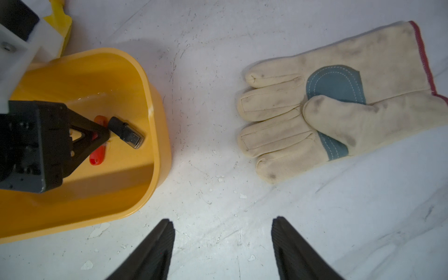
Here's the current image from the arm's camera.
To center the glove seen at 339,101 on the tool axis, the gripper moves 14.2 centimetres right and 3.9 centimetres up.
